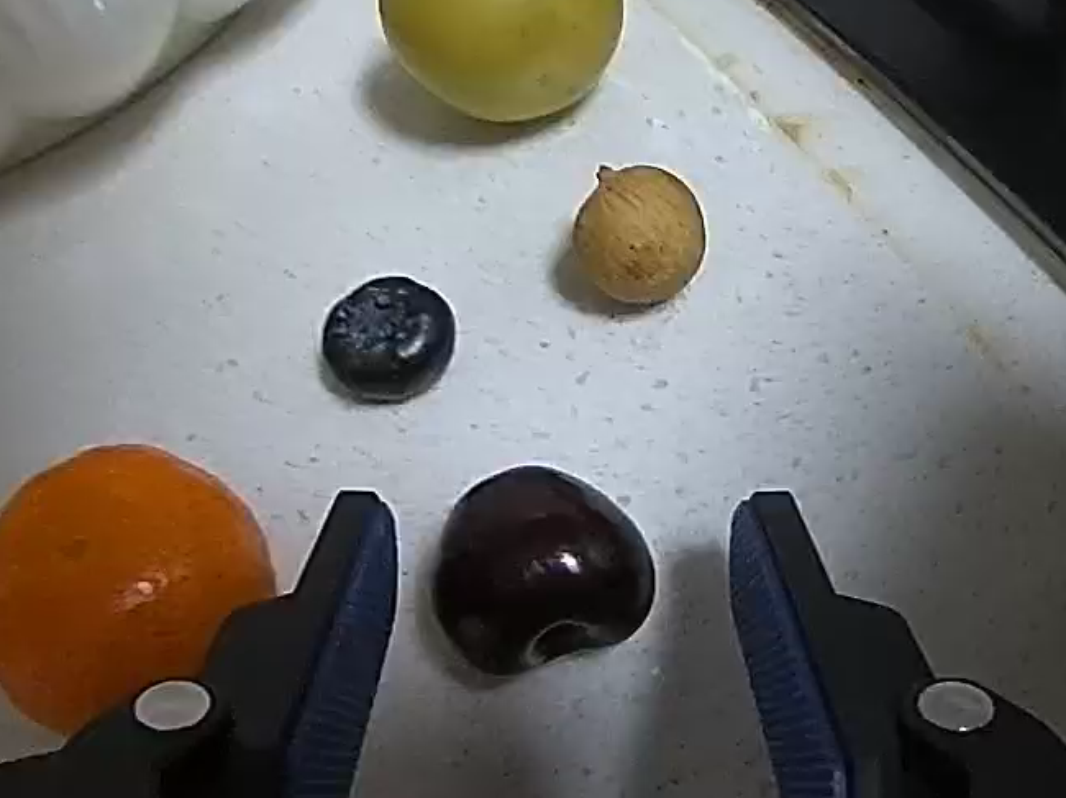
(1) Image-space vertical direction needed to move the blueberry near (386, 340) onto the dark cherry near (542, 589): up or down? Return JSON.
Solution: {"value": "down"}
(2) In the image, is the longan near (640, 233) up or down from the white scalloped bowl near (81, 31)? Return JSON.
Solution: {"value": "down"}
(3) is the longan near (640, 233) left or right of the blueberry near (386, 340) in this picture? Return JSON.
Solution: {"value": "right"}
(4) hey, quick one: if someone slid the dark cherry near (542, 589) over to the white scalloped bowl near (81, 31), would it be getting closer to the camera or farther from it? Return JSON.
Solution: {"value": "farther"}
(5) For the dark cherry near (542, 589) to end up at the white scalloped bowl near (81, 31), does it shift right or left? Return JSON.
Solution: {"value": "left"}
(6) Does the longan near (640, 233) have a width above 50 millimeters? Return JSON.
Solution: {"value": false}
